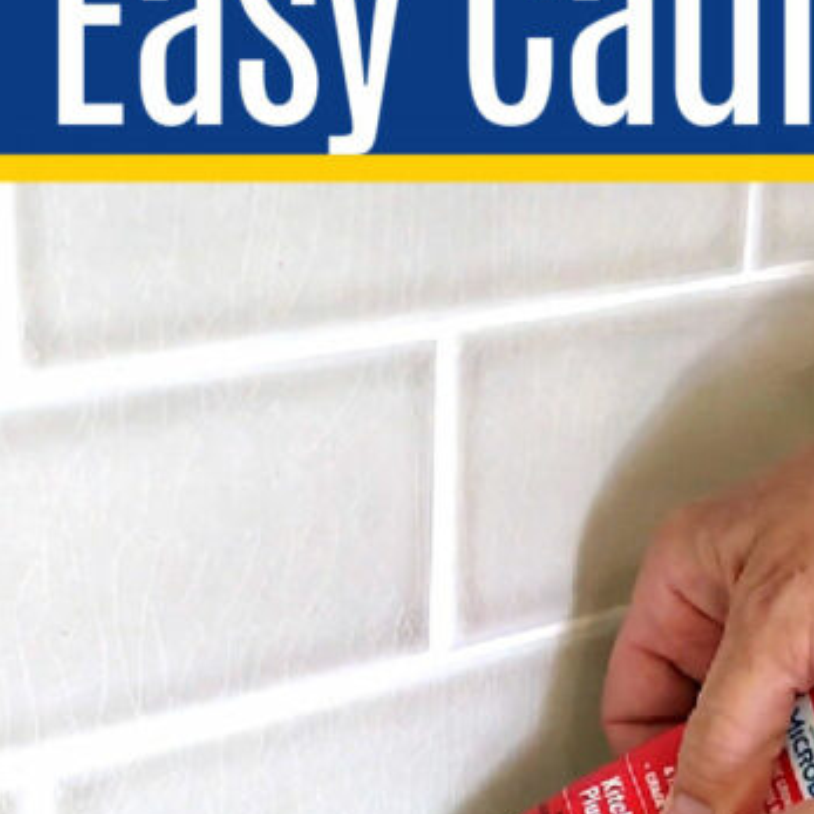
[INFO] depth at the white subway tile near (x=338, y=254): 78.3 cm
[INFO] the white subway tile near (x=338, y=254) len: 14.1 cm
